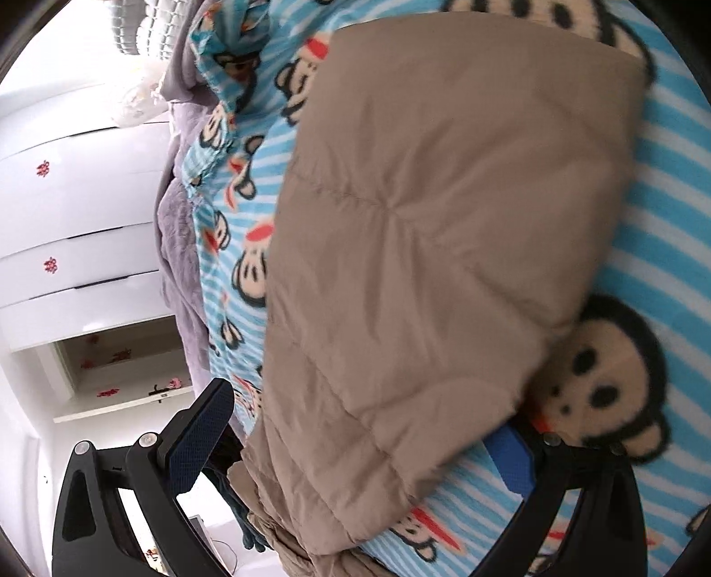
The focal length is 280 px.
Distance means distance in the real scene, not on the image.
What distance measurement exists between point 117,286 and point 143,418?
1098mm

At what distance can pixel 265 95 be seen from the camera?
0.532 ft

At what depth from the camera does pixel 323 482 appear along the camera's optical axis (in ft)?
0.478

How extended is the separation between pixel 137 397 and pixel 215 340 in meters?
2.245

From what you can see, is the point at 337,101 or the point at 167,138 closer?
the point at 337,101

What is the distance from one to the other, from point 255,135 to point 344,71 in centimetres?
11.0

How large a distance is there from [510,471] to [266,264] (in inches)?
6.51

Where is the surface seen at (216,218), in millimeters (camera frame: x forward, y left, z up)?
(270, 152, 79)

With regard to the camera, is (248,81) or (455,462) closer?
(455,462)

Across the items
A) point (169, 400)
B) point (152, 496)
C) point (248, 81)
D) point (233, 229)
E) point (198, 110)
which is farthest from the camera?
point (169, 400)

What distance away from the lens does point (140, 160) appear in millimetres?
1317

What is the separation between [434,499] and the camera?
0.115 meters

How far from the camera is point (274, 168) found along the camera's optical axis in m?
0.160

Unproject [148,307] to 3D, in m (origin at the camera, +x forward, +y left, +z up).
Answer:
(1.659, 1.574, -0.121)

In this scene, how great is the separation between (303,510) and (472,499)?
0.160 metres

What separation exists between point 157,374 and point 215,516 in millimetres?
1475

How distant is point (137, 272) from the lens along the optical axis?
1566mm

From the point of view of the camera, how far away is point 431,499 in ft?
0.383

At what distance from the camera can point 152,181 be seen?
1.447m

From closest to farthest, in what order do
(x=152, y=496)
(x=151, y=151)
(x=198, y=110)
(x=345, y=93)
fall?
(x=152, y=496)
(x=345, y=93)
(x=198, y=110)
(x=151, y=151)

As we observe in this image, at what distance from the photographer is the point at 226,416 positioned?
0.094 m

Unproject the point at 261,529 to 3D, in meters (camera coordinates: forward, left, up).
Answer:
(0.405, 0.206, -0.532)
